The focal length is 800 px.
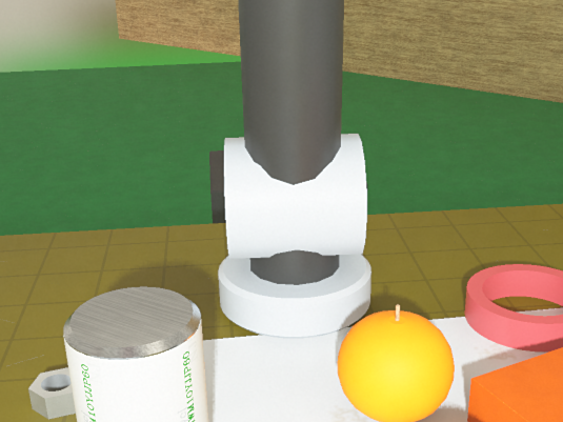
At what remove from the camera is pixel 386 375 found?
0.476m

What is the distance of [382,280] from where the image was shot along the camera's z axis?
701 millimetres

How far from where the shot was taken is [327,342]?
606 millimetres

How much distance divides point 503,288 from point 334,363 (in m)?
0.176

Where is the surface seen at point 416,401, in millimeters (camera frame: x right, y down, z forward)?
(82, 115, 479)

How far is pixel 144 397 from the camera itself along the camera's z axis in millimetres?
406

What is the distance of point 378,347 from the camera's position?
0.483 meters

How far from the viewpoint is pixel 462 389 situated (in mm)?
545

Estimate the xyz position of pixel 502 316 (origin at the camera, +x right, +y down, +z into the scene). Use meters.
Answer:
(0.164, 0.078, 0.590)

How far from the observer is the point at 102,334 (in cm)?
41.0

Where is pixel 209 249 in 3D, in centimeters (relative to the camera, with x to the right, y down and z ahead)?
(-6.9, 3.8, 76.9)

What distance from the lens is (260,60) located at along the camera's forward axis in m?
0.548

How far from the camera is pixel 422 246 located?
0.765 m

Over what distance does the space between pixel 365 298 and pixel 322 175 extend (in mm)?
113
